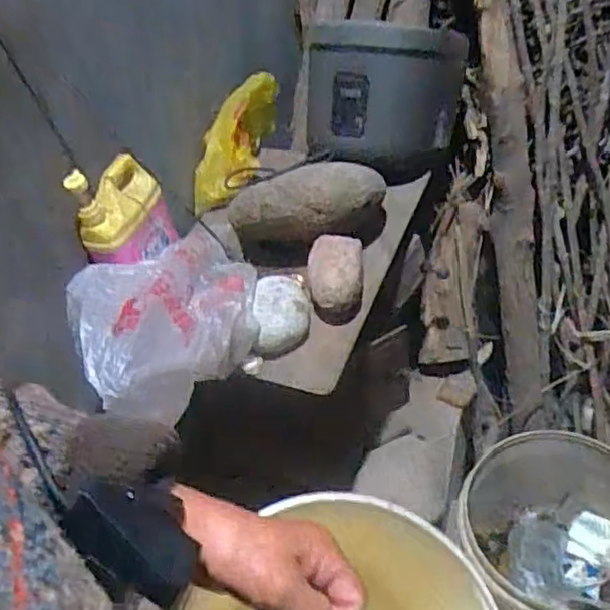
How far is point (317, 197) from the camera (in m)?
0.956
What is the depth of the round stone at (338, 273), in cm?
95.2
